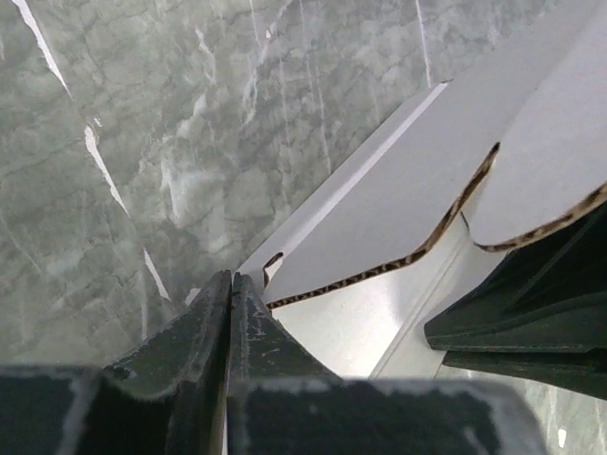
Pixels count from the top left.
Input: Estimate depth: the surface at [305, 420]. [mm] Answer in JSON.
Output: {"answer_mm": 32}
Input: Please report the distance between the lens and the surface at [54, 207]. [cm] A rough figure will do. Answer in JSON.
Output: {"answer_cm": 13}
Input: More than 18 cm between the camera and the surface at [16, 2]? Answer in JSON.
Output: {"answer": false}
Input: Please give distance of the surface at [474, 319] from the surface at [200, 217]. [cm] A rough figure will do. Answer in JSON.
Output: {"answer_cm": 11}
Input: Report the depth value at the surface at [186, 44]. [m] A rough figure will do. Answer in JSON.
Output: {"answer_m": 0.17}
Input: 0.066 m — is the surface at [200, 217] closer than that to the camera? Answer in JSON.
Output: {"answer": false}
